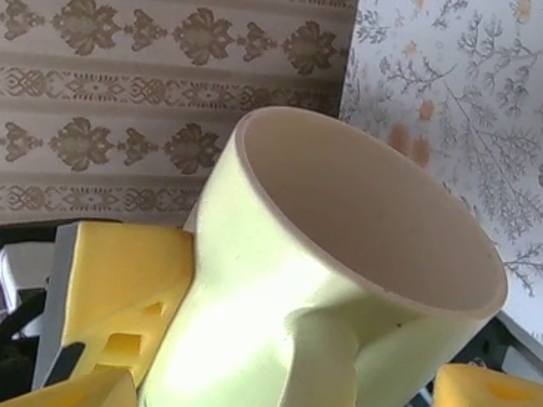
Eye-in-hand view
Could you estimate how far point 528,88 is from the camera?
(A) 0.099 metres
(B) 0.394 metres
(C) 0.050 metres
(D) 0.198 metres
B
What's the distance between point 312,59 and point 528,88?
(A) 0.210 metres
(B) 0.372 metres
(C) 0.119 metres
B
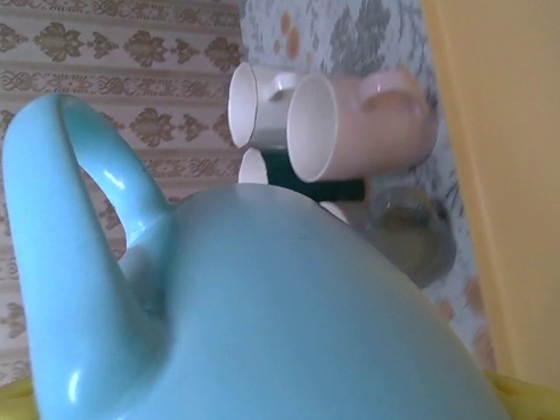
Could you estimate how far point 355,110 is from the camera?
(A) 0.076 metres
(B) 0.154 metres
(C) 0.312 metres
C
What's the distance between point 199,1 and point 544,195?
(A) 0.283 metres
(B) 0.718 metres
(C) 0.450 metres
B
